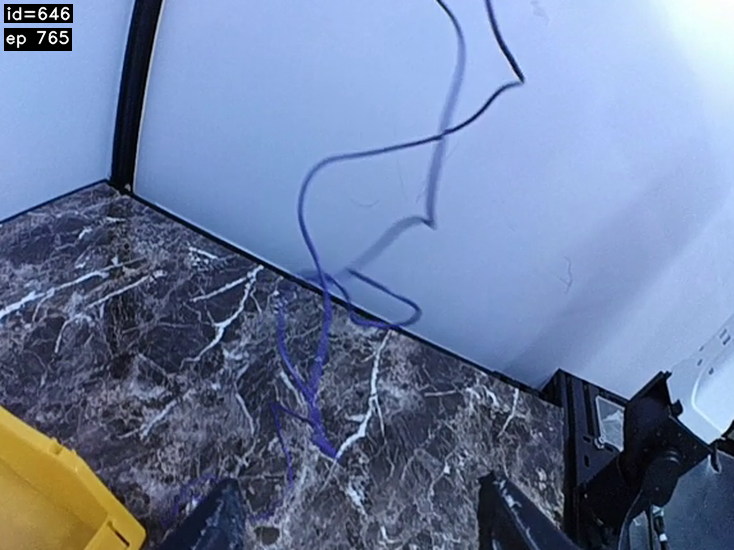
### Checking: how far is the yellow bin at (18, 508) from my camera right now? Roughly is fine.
8 in.

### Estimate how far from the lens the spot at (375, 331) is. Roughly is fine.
20 in.

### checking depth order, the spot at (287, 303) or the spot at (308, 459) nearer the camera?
The spot at (308, 459).

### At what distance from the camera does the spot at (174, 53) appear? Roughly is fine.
21 in.

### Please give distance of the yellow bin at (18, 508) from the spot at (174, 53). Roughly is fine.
23 in.

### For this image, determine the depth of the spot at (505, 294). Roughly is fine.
21 in.

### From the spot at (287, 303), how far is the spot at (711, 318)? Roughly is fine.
21 in.

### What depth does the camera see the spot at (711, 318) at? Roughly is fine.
18 in.

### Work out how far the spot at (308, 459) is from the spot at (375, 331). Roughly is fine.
8 in.

